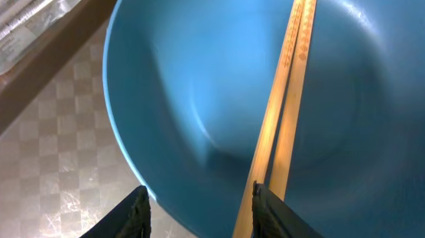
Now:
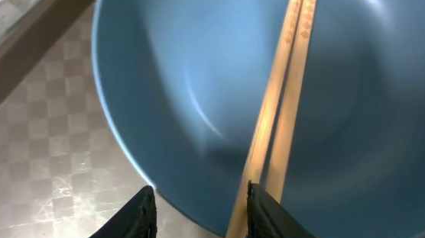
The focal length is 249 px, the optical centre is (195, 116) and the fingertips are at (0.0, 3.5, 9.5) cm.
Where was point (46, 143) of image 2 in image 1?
[55, 159]
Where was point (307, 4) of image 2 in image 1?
[304, 28]
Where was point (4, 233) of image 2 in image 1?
out of view
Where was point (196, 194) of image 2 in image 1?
[199, 210]
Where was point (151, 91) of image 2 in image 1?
[156, 108]
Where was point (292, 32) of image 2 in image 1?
[290, 55]
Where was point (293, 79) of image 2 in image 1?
[292, 99]
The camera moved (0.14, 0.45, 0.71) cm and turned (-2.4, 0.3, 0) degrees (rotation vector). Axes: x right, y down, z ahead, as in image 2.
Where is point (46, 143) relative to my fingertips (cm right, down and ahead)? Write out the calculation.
Match in image 1: (55, 159)
Lens distortion: small
Corrected for the turn = (55, 159) rotated by (2.4, -0.3, 0) degrees = (54, 148)
Disparity in x = 54 − 46 = 8 px, too small to triangulate
Depth by eye ≈ 15.5 cm
Right of the camera = (x − centre x) × depth ÷ focal length = (46 − 195) × 15.5 ÷ 249 = -9.3 cm
Down from the camera = (y − centre y) × depth ÷ focal length = (143 − 116) × 15.5 ÷ 249 = 1.7 cm
Offset = (right, down, depth) − fingertips = (-9.3, 1.7, 15.5) − (0.0, 3.5, 9.5) = (-9.3, -1.8, 6.0) cm
Would closing now pinch that exact spot? no
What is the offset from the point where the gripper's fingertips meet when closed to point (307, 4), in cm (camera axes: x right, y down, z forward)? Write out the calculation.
Match in image 1: (304, 28)
Lens distortion: small
Corrected for the turn = (304, 28) rotated by (2.4, -0.3, 0) degrees = (304, 16)
Disparity in y = 16 − 4 = 12 px
Pixels from centre = 16 − 116 = -100 px
Depth = (focal length × move down − pixels from centre × move ahead) ÷ disparity = (249 × 0.45 − (-100) × 0.71) ÷ 12 = (112.05 − (-71)) ÷ 12 = 183.05 ÷ 12 = 15.3 cm
Right of the camera = (x − centre x) × depth ÷ focal length = (307 − 195) × 15.3 ÷ 249 = 6.9 cm
Down from the camera = (y − centre y) × depth ÷ focal length = (4 − 116) × 15.3 ÷ 249 = -6.9 cm
Offset = (right, down, depth) − fingertips = (6.9, -6.9, 15.3) − (0.0, 3.5, 9.5) = (6.9, -10.4, 5.8) cm
Would closing now pinch that exact spot? no
